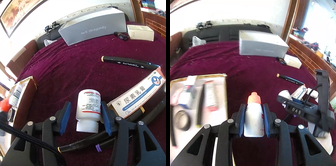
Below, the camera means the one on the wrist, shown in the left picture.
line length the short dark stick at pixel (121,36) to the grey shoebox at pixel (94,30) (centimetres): 11.2
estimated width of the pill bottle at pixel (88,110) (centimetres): 3.2
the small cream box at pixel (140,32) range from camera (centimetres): 17.6
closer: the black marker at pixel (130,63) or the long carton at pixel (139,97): long carton
